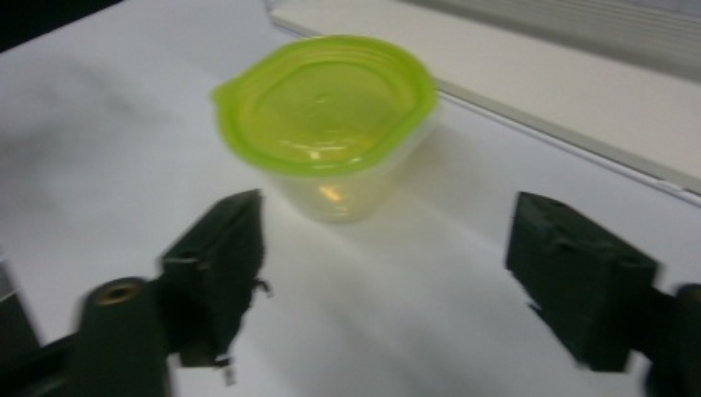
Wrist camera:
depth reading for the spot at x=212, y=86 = 30.1 cm
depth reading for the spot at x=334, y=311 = 17.3 cm
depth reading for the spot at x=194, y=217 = 21.8 cm
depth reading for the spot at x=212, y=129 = 26.7 cm
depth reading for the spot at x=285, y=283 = 18.5 cm
